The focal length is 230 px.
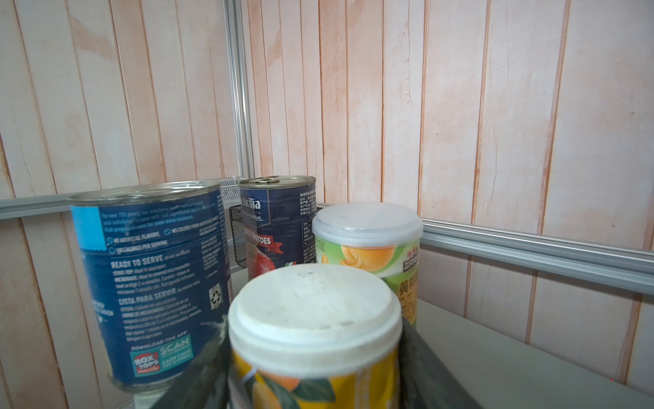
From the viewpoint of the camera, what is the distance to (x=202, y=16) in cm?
59.0

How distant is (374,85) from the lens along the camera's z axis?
1.301 ft

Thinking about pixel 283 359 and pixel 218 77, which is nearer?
pixel 283 359

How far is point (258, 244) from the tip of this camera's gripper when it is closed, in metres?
0.114

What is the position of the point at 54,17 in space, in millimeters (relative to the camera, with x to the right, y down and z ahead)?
(-480, -321, 428)

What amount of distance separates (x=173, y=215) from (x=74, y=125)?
53.0cm

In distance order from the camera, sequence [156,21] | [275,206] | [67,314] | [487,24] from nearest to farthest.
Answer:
[275,206] < [487,24] < [67,314] < [156,21]

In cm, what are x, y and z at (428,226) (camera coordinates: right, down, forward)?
(17.1, 3.7, 33.2)

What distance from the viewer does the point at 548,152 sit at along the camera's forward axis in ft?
0.847

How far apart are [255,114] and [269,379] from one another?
2.178 feet

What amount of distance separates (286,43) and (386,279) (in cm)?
55.7

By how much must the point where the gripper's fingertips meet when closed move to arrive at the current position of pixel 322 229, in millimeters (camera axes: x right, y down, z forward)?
(8, -32, 55)

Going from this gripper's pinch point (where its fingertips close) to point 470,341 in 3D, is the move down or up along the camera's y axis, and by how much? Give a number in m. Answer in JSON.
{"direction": "down", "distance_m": 0.044}

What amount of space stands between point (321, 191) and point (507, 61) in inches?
13.88

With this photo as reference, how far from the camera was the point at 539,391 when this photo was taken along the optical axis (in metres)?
0.127

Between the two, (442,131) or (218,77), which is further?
(218,77)

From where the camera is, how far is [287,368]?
0.061 metres

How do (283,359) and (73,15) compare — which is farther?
(73,15)

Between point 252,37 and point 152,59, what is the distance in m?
0.246

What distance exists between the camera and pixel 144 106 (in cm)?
52.7

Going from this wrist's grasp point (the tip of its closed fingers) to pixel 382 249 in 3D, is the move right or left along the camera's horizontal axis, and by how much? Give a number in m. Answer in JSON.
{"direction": "right", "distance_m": 0.042}

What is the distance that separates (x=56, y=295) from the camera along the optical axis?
1.505 feet

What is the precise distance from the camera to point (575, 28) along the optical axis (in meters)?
0.235

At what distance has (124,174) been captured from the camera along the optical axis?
511mm

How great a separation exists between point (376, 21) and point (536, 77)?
0.239 m

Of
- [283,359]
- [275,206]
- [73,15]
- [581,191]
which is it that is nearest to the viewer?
[283,359]

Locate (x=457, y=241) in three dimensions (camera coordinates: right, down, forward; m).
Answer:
(0.197, 0.052, 0.307)
